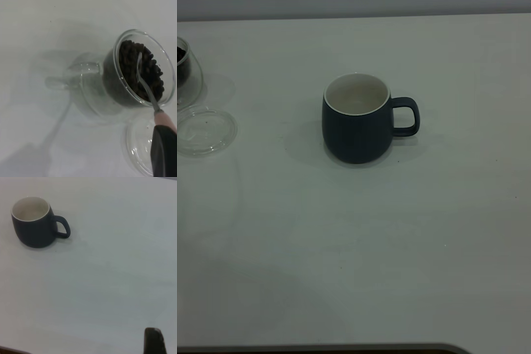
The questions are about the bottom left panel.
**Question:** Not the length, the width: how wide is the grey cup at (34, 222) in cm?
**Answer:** 9.4 centimeters

